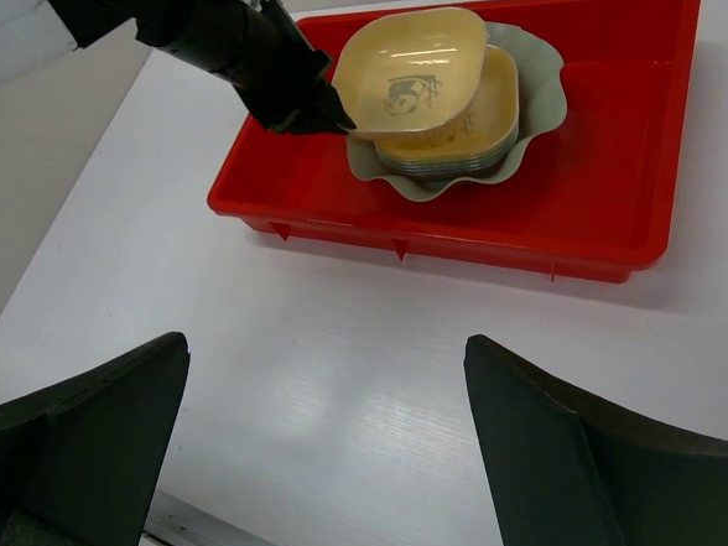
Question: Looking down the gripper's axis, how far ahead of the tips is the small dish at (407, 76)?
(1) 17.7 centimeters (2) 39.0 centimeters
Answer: (2)

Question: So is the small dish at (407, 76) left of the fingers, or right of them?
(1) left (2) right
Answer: (2)

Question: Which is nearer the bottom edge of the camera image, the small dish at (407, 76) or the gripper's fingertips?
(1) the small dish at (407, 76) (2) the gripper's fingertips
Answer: (2)

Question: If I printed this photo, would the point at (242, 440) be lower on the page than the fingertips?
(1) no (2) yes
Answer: (2)

